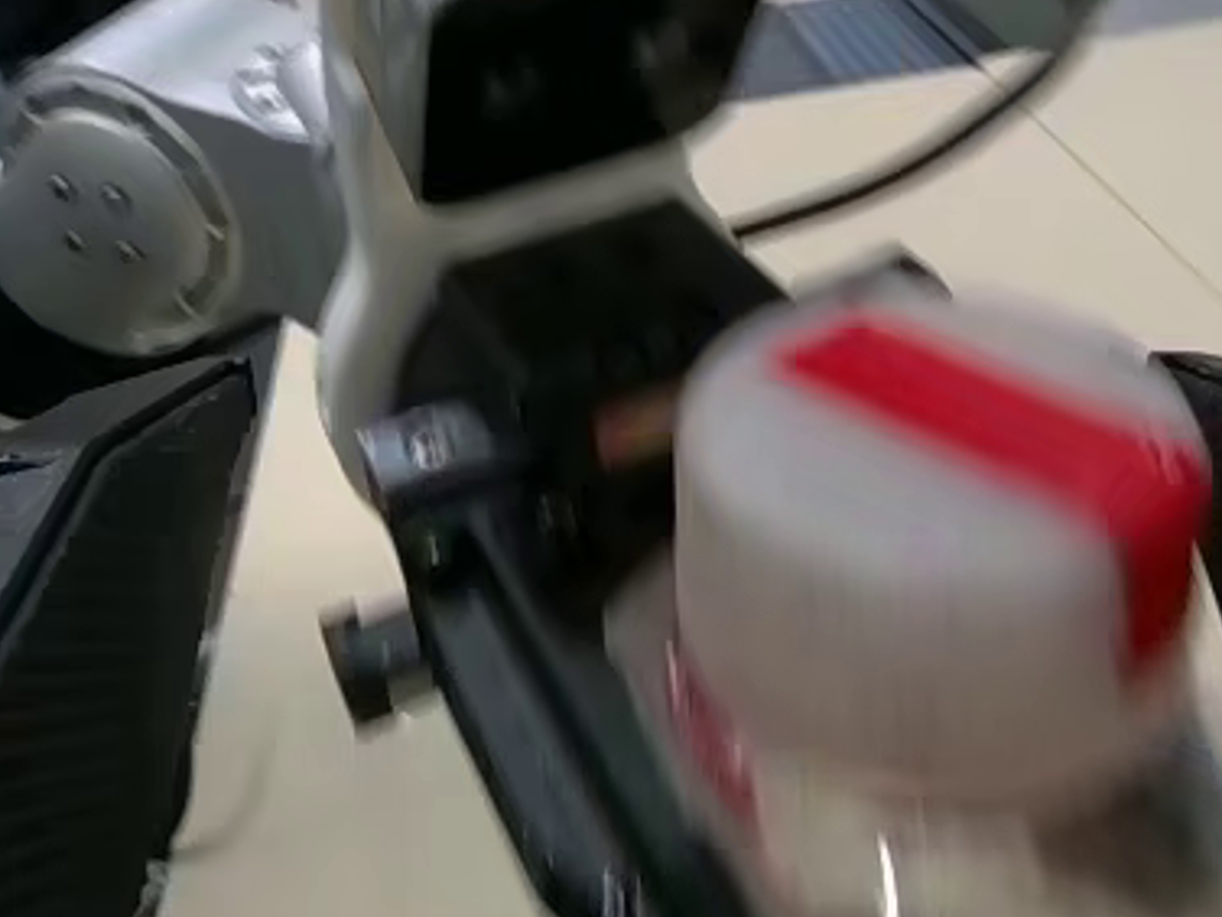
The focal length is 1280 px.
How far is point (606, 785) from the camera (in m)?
0.113
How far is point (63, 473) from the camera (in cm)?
7.5
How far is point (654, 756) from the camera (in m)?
0.114
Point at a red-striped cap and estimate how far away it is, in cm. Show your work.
Location: (947, 502)
Endpoints: (680, 509), (1189, 574)
Size in pixels = √((1189 - 680)² + (574 - 509)²) = 513 px
True size ≈ 3.6 cm
Distance = focal length · true size / size in pixels = 1280 · 3.6 / 513 = 9.0 cm
